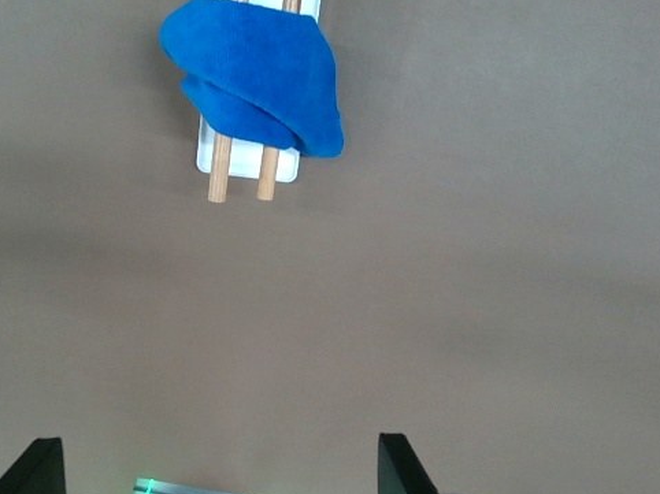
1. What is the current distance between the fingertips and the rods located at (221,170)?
About 29 centimetres
